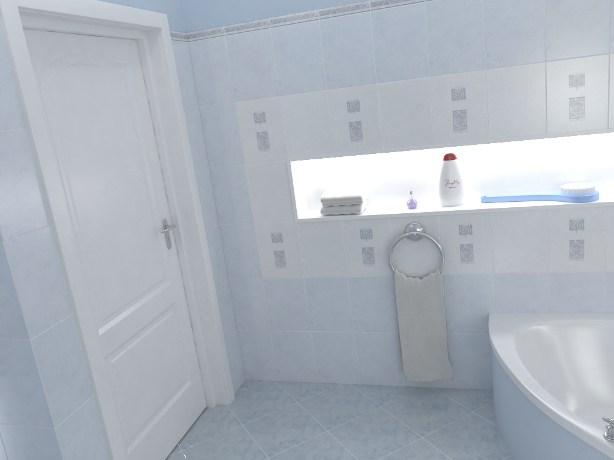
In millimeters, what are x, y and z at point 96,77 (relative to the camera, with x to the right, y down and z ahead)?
(-900, -654, 2278)

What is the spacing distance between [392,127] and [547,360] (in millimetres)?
1357

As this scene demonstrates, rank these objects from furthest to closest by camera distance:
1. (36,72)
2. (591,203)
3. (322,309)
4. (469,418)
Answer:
1. (322,309)
2. (469,418)
3. (591,203)
4. (36,72)

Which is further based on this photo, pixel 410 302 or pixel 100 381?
pixel 410 302

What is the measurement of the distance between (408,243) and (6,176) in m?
1.86

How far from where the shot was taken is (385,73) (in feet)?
8.45

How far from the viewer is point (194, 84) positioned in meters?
2.85

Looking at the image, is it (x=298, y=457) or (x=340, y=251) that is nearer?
(x=298, y=457)

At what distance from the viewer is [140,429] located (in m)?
2.45

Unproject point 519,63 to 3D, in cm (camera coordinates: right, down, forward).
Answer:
(96, -75, 240)

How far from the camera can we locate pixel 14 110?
171cm

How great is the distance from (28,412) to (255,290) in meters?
1.46

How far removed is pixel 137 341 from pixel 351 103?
1.54 m

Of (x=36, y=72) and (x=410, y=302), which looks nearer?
(x=36, y=72)

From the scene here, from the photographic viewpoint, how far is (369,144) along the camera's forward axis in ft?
8.82

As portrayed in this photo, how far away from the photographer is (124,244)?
2404 mm

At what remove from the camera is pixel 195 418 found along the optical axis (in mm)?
2918

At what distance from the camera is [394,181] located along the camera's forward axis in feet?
9.52

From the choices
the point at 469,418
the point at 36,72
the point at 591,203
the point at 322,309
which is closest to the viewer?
the point at 36,72

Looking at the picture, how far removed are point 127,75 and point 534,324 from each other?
2.29 meters

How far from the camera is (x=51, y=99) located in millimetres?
2026

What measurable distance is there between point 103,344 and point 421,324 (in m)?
1.57

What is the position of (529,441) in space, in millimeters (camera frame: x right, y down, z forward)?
(897, 854, 2148)
